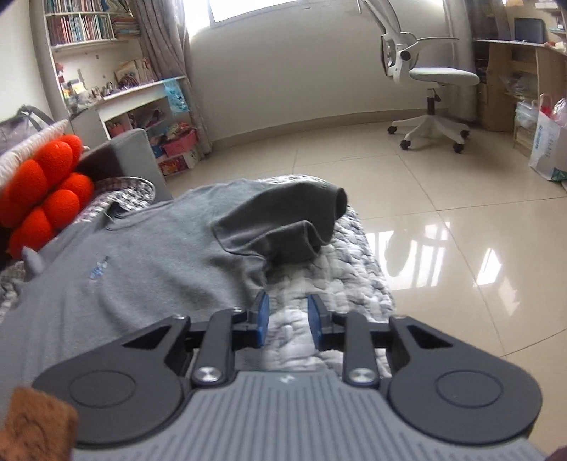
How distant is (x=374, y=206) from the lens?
98.1cm

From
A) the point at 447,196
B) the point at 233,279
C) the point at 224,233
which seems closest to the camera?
the point at 233,279

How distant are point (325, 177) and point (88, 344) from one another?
122.7 cm

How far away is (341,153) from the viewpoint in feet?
4.892

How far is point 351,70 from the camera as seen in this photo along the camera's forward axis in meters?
1.679

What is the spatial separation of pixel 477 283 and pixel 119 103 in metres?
1.755

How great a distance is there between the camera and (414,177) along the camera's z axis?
3.581 feet

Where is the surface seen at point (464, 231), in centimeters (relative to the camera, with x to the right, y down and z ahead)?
(60.0, -1.1, 73.6)

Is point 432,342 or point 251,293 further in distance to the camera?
point 251,293

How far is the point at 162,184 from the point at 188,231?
26.26 inches

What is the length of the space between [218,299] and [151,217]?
0.231 metres

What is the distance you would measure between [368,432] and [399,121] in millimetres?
1825

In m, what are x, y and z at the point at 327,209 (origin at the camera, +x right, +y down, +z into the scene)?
(0.038, -0.022, 0.228)

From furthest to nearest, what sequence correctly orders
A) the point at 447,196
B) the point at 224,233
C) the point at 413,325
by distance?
the point at 447,196, the point at 224,233, the point at 413,325

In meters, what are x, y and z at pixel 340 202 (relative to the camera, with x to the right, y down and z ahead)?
(0.050, -0.029, 0.234)

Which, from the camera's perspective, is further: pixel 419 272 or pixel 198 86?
pixel 198 86

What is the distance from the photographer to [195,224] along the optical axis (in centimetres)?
30.6

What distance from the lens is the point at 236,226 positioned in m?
0.266

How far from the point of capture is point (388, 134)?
159.5 cm

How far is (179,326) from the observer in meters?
0.080

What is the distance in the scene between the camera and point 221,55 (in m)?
1.695

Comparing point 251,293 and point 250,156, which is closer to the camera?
point 251,293

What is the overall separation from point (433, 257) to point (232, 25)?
81.84 inches
